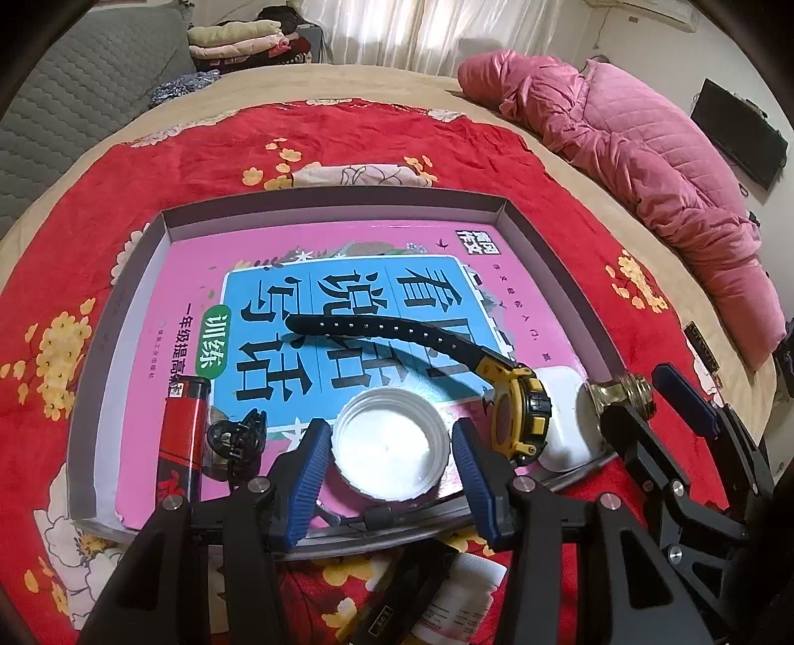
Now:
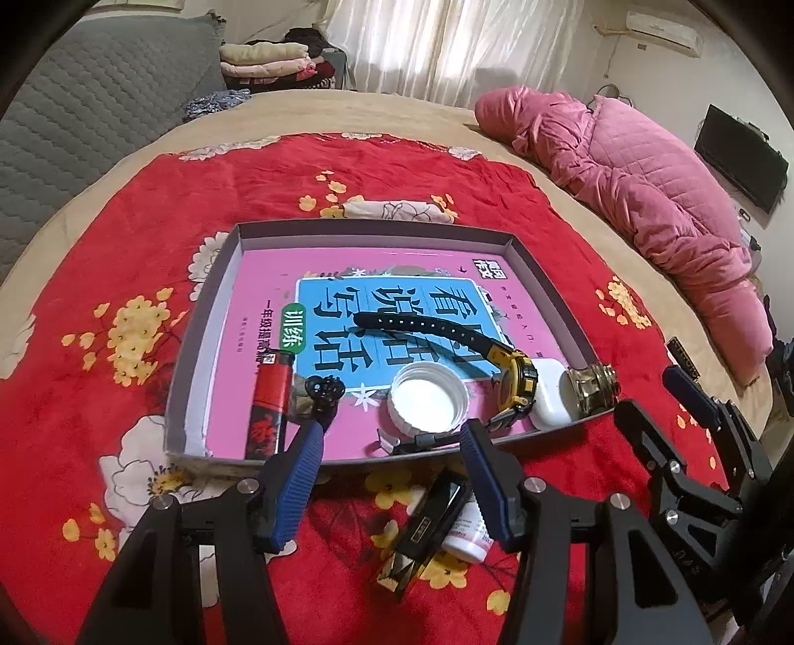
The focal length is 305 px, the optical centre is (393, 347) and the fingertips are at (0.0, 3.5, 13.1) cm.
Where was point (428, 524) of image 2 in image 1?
[390, 615]
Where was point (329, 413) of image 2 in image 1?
[248, 470]
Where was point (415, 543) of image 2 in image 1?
[374, 636]
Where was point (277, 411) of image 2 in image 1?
[185, 466]
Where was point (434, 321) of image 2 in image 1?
[399, 323]
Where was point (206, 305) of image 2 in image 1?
[115, 319]
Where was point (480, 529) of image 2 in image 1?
[461, 621]
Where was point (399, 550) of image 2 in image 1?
[354, 642]
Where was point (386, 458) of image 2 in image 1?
[324, 540]
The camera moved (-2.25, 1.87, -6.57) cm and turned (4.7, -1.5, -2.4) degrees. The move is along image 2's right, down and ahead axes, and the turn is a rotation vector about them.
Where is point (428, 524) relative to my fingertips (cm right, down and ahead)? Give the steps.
Match in image 1: (390, 615)
Lens distortion: too large to triangulate
Depth by eye ≈ 14.4 cm
Right of the camera ≈ 1.9 cm
Down from the camera ≈ 9.5 cm
From the fingertips = (right, down, depth) - fingertips = (1.9, 9.5, 14.4) - (0.0, 3.5, 13.1) = (1.9, 6.0, 1.3) cm
If I closed now, would that point be between the fingertips? no
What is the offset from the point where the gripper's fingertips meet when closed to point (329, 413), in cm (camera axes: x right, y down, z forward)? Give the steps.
Match in image 1: (248, 470)
Lens distortion: too large to triangulate
Depth by eye ≈ 17.5 cm
Right of the camera ≈ -3.8 cm
Down from the camera ≈ 3.9 cm
From the fingertips = (right, down, depth) - fingertips = (-3.8, 3.9, 17.5) - (0.0, 3.5, 13.1) = (-3.8, 0.4, 4.4) cm
If I closed now, would that point be between the fingertips? no
